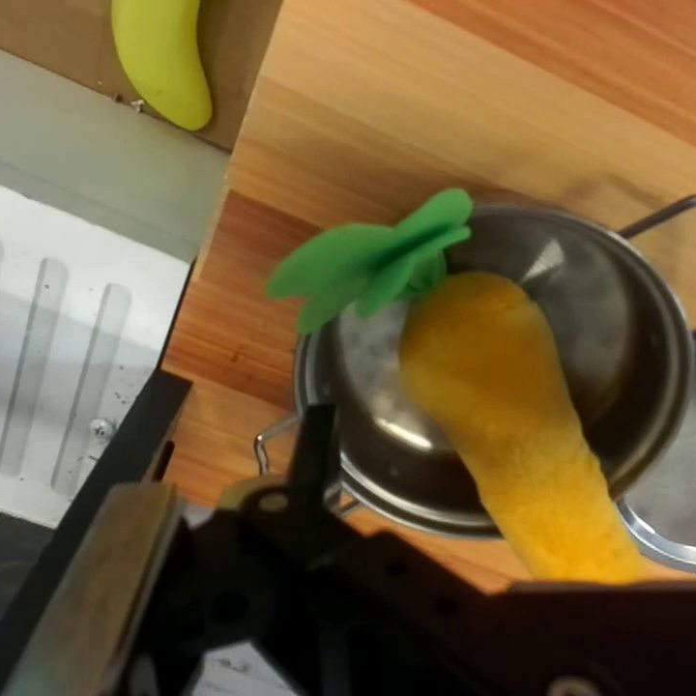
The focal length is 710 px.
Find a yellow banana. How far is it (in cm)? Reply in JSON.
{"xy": [166, 88], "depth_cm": 26.8}
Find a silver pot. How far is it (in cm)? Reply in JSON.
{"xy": [613, 310], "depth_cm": 20.3}
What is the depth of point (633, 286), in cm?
19.2
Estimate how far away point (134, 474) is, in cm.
19.0
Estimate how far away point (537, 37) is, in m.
0.18
